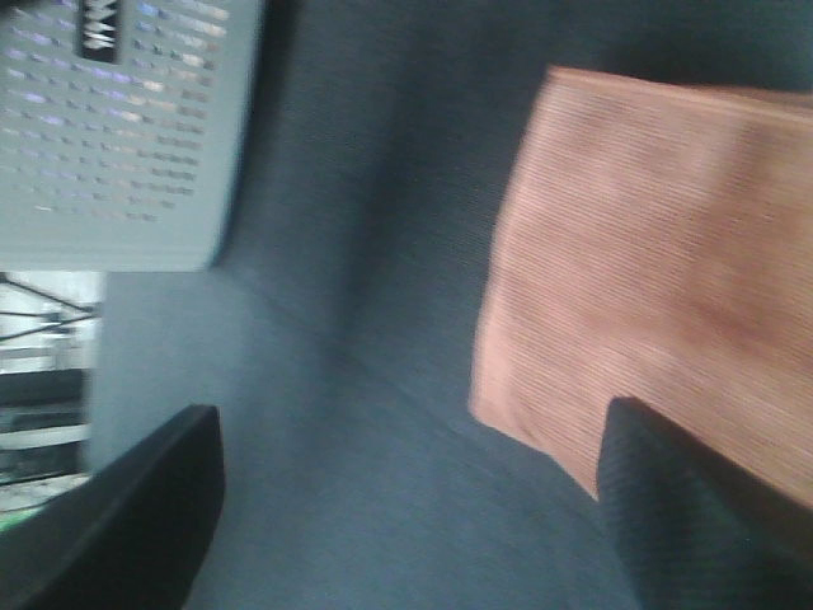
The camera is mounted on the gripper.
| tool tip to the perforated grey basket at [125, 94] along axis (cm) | 24.8 |
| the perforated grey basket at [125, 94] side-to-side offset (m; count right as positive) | -0.141 |
